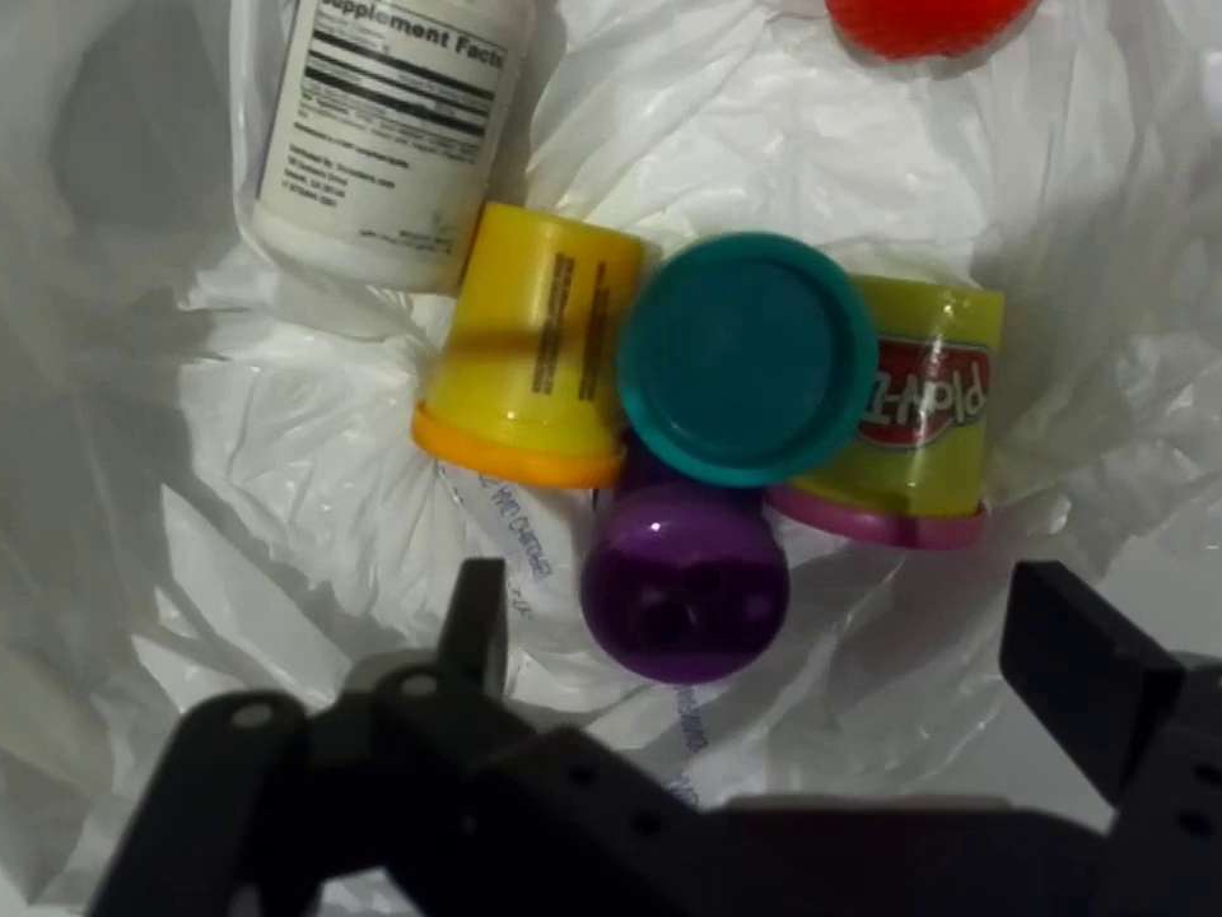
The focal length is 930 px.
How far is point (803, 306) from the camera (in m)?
0.183
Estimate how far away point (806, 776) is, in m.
0.216
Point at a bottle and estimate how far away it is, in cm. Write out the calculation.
Pixel: (401, 65)
Endpoints: (277, 104), (494, 152)
Size in pixels = sqrt((494 - 277)^2 + (152 - 104)^2) = 222 px
True size ≈ 4.3 cm
Distance = focal length * true size / size in pixels = 930 * 4.3 / 222 = 18.0 cm
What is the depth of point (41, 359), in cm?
21.4
